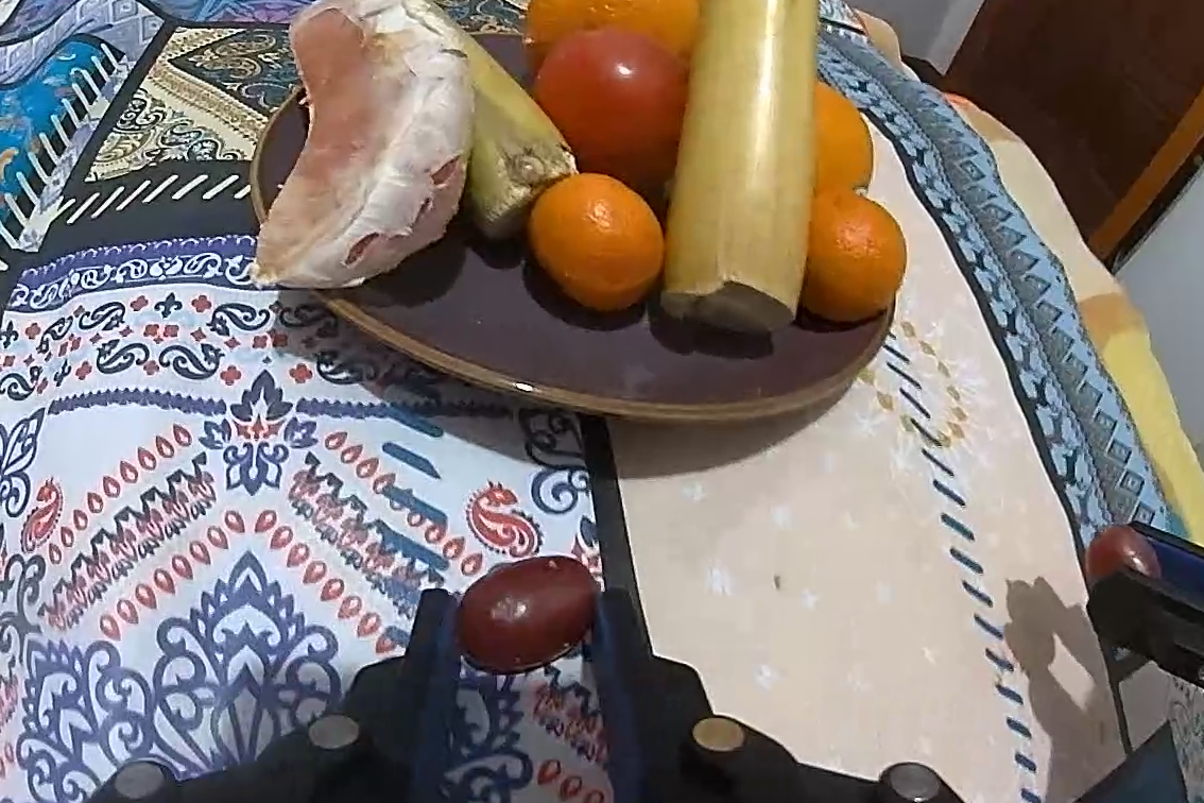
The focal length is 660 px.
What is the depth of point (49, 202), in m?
0.160
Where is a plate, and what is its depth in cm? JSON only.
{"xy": [615, 387], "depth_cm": 13.1}
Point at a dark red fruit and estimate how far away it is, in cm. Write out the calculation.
Location: (527, 631)
Edges: (513, 563), (541, 666)
Apparent size = sqrt((541 - 513)^2 + (666 - 563)^2) = 107 px
True size: about 2.0 cm
Distance from the camera = focal length * true size / apparent size = 660 * 2.0 / 107 = 12.3 cm
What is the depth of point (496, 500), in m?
0.139
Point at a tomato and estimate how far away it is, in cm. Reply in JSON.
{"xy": [612, 95], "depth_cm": 15.1}
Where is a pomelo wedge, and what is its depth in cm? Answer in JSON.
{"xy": [376, 137], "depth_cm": 12.0}
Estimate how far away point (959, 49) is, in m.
1.466
